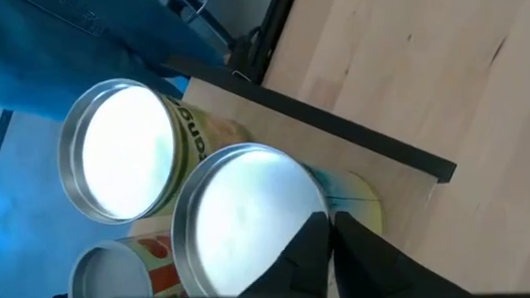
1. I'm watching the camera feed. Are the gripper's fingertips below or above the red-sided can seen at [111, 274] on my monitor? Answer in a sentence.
In the image, the gripper's fingertips are above the red-sided can seen at [111, 274].
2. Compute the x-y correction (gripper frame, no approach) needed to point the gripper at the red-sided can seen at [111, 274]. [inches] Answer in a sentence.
Aligning the claw with the red-sided can seen at [111, 274] in gripper coordinates takes 5 in left and 3 in down.
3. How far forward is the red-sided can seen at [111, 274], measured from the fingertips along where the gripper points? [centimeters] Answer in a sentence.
The axial distance from the jaws to the red-sided can seen at [111, 274] is 8 cm.
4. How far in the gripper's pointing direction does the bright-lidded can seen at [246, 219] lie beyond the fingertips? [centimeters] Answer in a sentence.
Counting only the direction the gripper points, the bright-lidded can seen at [246, 219] is ahead of the jaw tips by 2 cm.
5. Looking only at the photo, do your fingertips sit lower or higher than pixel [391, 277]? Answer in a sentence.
In the photo, the fingertips appear higher than pixel [391, 277].
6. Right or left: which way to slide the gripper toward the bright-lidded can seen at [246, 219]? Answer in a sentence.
To bring the tool in line with the bright-lidded can seen at [246, 219], nudge it left.
